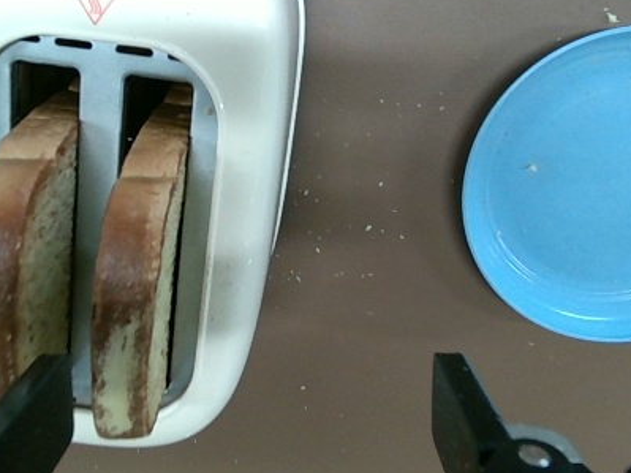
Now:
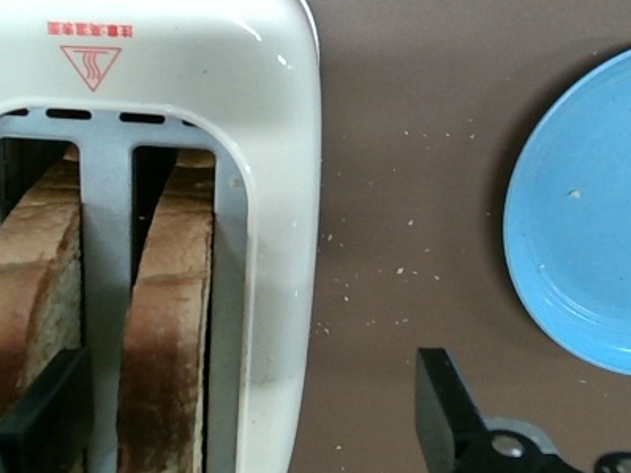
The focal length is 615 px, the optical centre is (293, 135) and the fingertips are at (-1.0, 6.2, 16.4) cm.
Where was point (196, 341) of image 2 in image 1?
[161, 226]
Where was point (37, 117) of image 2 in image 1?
[47, 44]
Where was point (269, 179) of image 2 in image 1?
[238, 109]
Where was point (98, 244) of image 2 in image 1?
[91, 157]
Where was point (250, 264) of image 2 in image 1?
[217, 181]
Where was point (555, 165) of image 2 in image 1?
[516, 140]
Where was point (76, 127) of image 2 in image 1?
[79, 55]
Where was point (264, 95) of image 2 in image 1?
[240, 38]
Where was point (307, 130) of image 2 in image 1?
[274, 71]
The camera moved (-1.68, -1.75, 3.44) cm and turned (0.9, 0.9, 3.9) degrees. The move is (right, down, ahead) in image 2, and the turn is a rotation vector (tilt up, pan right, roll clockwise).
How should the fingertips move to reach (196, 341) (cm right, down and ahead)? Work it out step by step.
Same point in image 1: (161, 226)
Lens distortion: small
Without the rotation = (161, 226) rotated by (-0.9, -0.9, -3.9) degrees = (157, 245)
Parallax in y = 245 - 341 = -96 px
Pixels from centre = 245 - 135 = 110 px
Depth = (focal length · move down - pixels from centre · move ahead) / parallax = (615 · (-1.75) - 110 · 3.44) / (-96) = (-1076.25 - 378.4) / (-96) = -1454.65 / (-96) = 15.2 cm
Right of the camera = (x - centre x) · depth / focal length = (196 - 293) · 15.2 / 615 = -2.4 cm
Down from the camera = (y - centre y) · depth / focal length = (341 - 135) · 15.2 / 615 = 5.1 cm
Offset = (right, down, depth) - fingertips = (-2.4, 5.1, 15.2) - (-1.0, 6.2, 16.4) = (-1.4, -1.1, -1.2) cm
Is that point where the fingertips would close? maybe
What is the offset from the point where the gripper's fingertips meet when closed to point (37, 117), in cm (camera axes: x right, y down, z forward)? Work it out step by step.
Same point in image 1: (47, 44)
Lens distortion: small
Without the rotation = (47, 44) rotated by (-0.9, -0.9, -3.9) degrees = (31, 71)
Parallax in y = 71 - 117 = -46 px
Pixels from centre = 71 - 135 = -64 px
Depth = (focal length · move down - pixels from centre · move ahead) / parallax = (615 · (-1.75) - (-64) · 3.44) / (-46) = (-1076.25 - (-220.16)) / (-46) = -856.09 / (-46) = 18.6 cm
Right of the camera = (x - centre x) · depth / focal length = (37 - 293) · 18.6 / 615 = -7.7 cm
Down from the camera = (y - centre y) · depth / focal length = (117 - 135) · 18.6 / 615 = -0.5 cm
Offset = (right, down, depth) - fingertips = (-7.7, -0.5, 18.6) - (-1.0, 6.2, 16.4) = (-6.7, -6.7, 2.2) cm
Is that point where the fingertips would close? no
